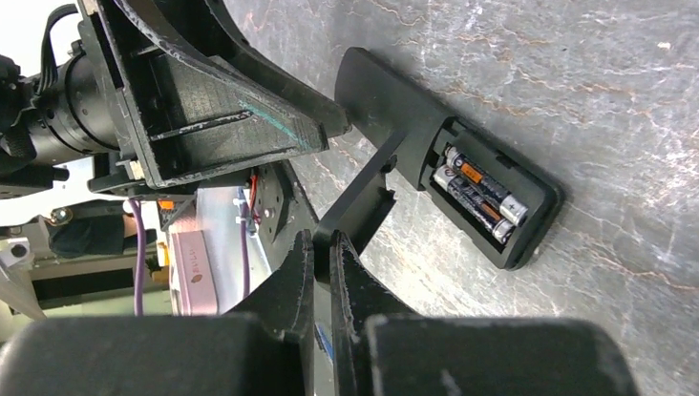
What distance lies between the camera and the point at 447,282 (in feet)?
0.64

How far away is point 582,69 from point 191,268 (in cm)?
70.7

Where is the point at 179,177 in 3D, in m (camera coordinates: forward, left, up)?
(0.195, 0.082, 0.010)

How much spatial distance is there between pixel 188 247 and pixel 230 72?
2.082ft

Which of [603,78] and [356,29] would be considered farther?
[356,29]

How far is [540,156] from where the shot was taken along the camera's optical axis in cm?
14.8

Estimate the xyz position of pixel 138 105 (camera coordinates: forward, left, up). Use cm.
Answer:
(18.0, 9.5, 4.2)

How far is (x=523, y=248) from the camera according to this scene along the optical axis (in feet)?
0.49

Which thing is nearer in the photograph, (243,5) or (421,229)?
(421,229)

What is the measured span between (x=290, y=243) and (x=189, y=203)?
581mm

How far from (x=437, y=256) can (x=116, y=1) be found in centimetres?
18.2

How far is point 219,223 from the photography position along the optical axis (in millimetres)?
642

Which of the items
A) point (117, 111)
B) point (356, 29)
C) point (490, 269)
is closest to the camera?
point (490, 269)

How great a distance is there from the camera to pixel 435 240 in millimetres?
200

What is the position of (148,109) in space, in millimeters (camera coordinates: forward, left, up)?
(184, 93, 41)

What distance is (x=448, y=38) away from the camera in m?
0.18

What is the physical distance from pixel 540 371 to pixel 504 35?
15.1 cm

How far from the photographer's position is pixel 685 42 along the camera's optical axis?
0.11 metres

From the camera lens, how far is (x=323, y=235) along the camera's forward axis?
0.422ft

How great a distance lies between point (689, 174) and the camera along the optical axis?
0.364 ft

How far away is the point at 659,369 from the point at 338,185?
0.651ft

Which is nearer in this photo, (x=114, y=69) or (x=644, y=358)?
(x=644, y=358)

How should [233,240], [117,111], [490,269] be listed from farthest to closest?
1. [233,240]
2. [117,111]
3. [490,269]
